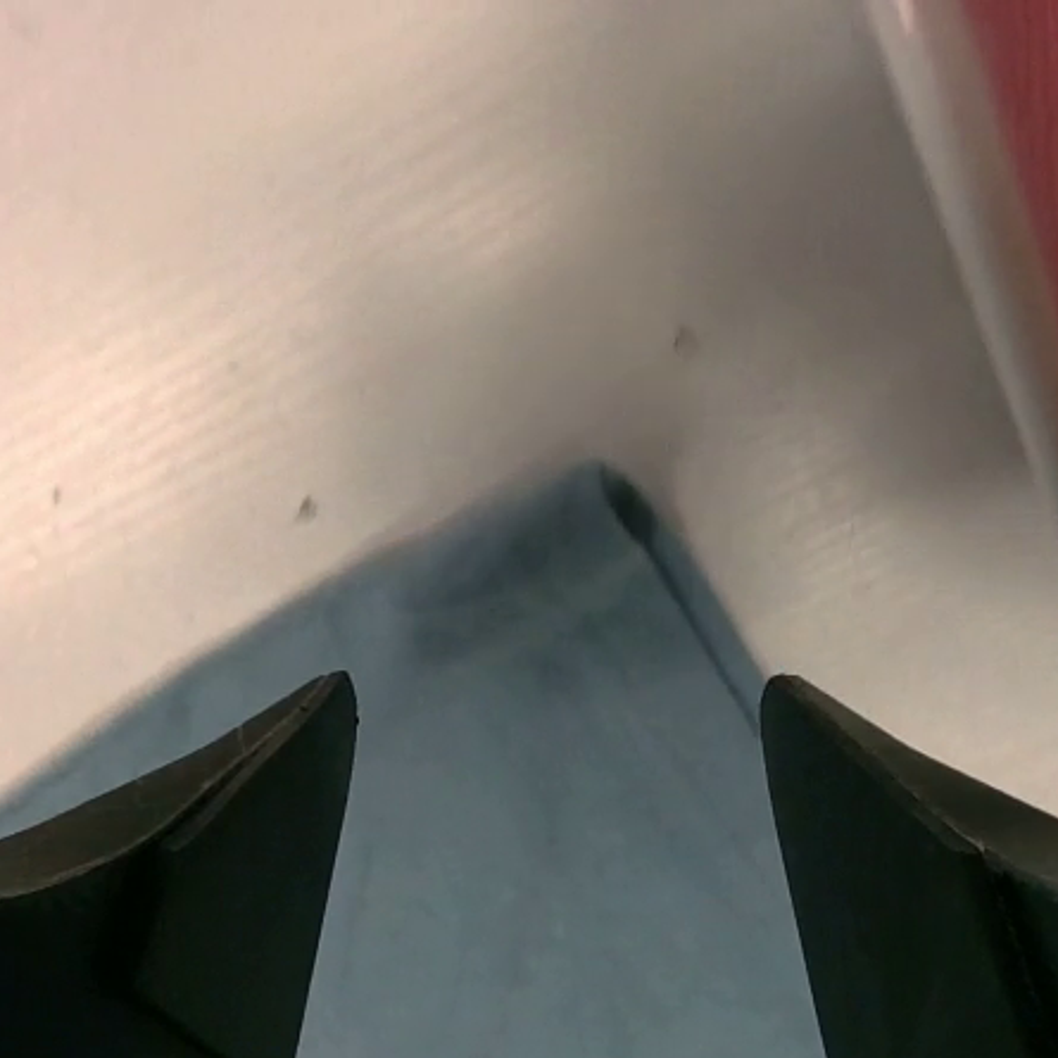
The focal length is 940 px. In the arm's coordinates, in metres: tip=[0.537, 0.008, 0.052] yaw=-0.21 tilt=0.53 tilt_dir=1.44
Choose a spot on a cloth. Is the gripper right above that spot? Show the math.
Cloth: pixel (559, 952)
Going straight down, the gripper lands at: (567, 612)
Error right in the image ≈ -0.003 m
Error up in the image ≈ -0.088 m
Image right, in the arm's axes = (cos(yaw), sin(yaw)) = (cos(-0.21), sin(-0.21)) = (0.978, -0.208)
Image up, in the arm's axes = (-sin(yaw), cos(yaw)) = (0.208, 0.978)
Move = error right · image right + error up · image up = -0.003 · (0.978, -0.208) + (-0.088) · (0.208, 0.978) = (-0.021, -0.085) m
Target = tip + move = (0.537, 0.008) + (-0.021, -0.085) = (0.516, -0.077) m
Distance to move = √((-0.021)² + (-0.085)²) = 0.088 m
Lined up (within 0.02 m)? 0.088 ≥ 0.02, so no
